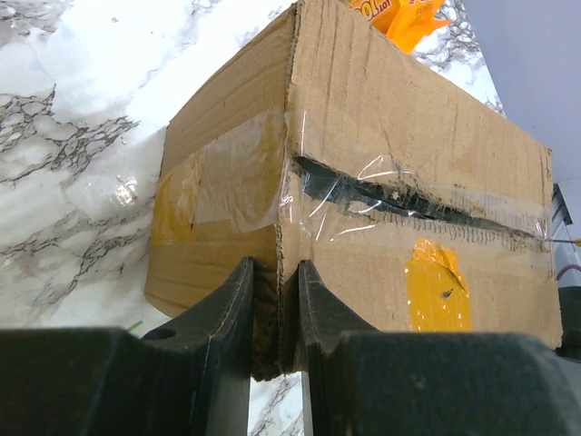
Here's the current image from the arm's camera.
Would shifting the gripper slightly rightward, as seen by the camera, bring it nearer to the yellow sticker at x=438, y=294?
yes
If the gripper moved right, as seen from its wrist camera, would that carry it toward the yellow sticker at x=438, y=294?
yes
